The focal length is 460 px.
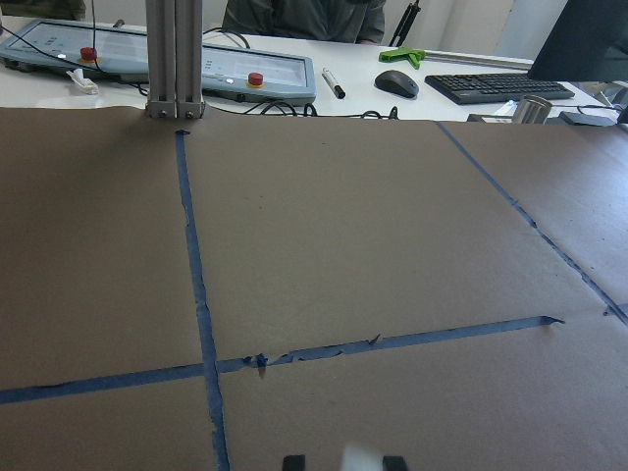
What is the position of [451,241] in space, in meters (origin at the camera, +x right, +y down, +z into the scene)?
(0.148, 0.004, 0.493)

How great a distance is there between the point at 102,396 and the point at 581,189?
2.100ft

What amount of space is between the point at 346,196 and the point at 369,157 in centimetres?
10.7

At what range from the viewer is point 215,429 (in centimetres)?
29.2

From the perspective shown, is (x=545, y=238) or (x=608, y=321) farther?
(x=545, y=238)

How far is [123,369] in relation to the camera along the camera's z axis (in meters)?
0.313

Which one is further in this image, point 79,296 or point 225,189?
point 225,189

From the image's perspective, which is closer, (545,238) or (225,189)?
(225,189)

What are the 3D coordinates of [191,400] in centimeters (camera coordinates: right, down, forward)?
(-8.2, 10.9, 30.4)

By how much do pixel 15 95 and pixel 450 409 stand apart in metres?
0.836

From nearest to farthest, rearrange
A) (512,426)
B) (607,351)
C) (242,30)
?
(512,426), (607,351), (242,30)

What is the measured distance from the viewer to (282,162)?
0.560 metres

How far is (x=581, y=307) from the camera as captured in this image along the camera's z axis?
1.464ft

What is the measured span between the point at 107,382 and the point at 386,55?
3.832ft

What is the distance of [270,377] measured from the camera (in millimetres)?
328

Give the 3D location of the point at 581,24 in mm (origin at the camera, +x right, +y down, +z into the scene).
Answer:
(494, -396, 839)

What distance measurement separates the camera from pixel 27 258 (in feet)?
1.227

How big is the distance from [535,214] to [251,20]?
1.126 metres

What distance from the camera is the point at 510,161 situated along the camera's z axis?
0.673 meters

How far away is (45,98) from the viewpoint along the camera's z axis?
2.561 ft

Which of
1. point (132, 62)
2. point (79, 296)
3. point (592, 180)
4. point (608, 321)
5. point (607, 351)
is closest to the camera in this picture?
point (79, 296)

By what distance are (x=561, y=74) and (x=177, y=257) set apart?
866 millimetres

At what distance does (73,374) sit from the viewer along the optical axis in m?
0.304
